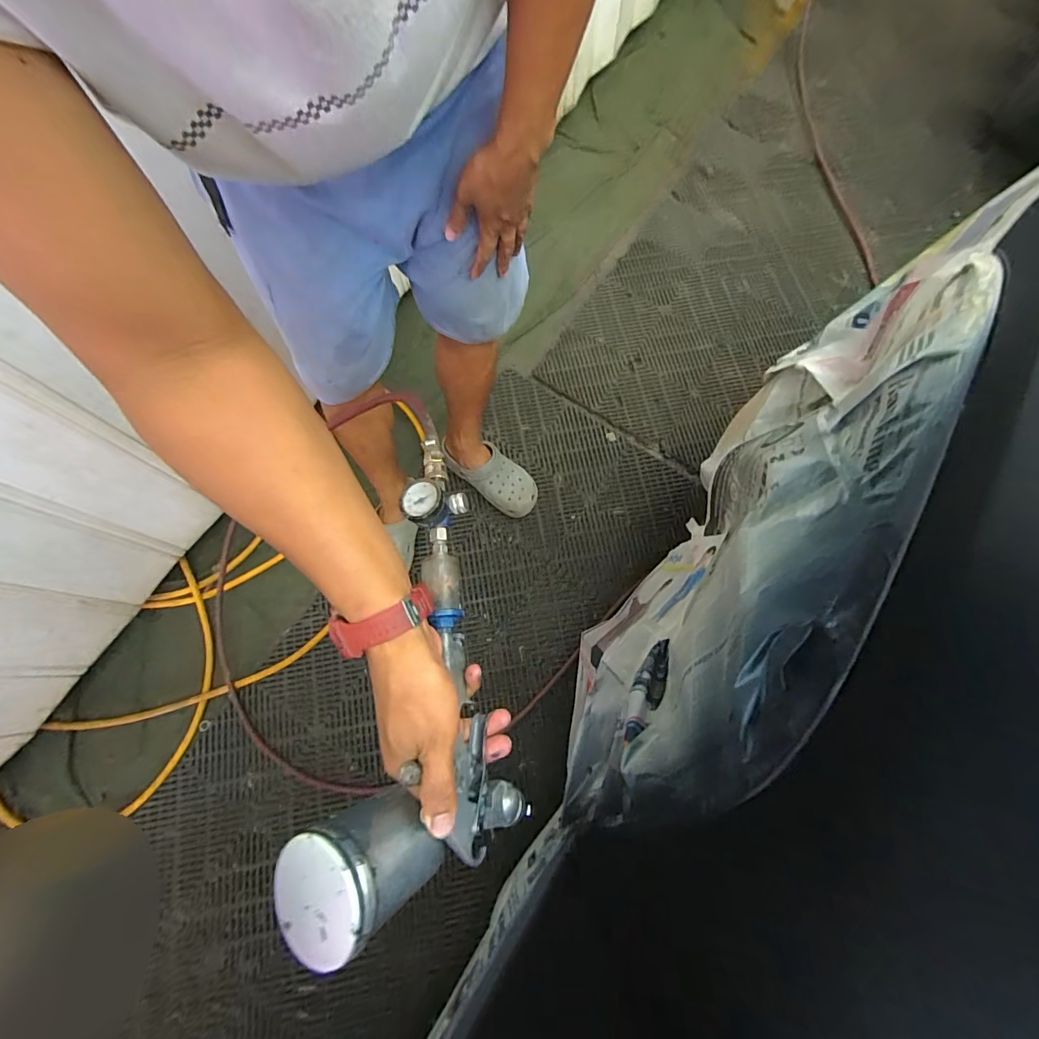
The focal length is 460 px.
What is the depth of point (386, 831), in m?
0.338
